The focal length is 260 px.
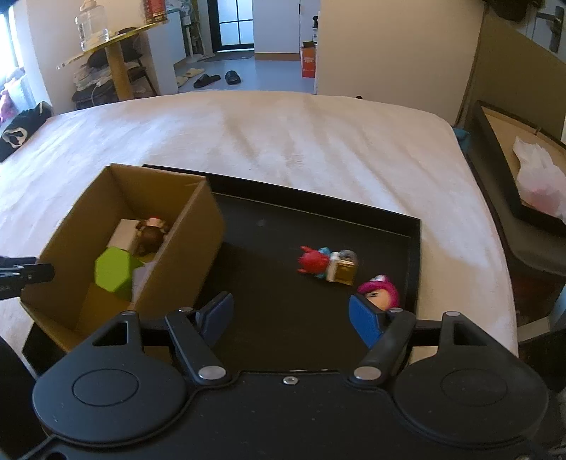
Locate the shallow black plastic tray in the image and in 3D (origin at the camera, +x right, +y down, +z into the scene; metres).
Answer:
(414, 248), at (0.150, 0.018, 0.294)

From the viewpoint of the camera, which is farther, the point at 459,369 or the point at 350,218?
the point at 350,218

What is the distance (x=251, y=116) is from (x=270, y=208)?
310 millimetres

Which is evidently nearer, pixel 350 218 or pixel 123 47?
pixel 350 218

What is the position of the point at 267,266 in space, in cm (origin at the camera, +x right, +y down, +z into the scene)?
(-2.7, 3.8, 30.0)

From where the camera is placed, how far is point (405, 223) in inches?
12.06

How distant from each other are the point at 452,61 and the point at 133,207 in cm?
172.6

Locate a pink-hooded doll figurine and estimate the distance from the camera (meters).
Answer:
(378,292), 0.243 meters

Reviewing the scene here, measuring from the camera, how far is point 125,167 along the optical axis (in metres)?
0.263

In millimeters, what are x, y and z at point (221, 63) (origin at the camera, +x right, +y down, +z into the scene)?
(-776, -1906, 2434)

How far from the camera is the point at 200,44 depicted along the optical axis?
2.603 metres

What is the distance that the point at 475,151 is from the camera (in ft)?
1.645

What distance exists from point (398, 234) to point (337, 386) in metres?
0.302

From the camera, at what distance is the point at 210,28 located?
2.497 metres

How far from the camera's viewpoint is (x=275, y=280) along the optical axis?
0.949 feet

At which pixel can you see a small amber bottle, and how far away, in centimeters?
[345, 270], 27.1 centimeters

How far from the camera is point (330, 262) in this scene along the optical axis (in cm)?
27.1

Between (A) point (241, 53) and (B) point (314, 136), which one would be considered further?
(A) point (241, 53)

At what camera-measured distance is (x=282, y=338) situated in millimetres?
249

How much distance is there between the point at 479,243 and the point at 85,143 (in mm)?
926
